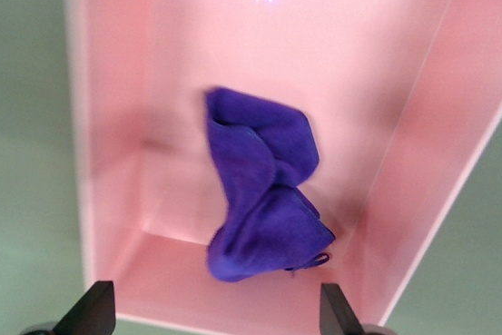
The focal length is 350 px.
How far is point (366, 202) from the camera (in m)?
0.343
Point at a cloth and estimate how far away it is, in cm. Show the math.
Location: (265, 207)
Edges: (269, 101), (271, 272)
Size in the image = √((271 − 269)² + (272 − 101)²) = 171 px
Real size ≈ 15.4 cm
Depth = focal length × real size ÷ size in the image = 350 × 15.4 ÷ 171 = 31.5 cm
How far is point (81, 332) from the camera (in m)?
0.118
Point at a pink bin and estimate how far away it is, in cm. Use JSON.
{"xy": [406, 125], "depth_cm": 29.4}
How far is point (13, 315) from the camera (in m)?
0.470
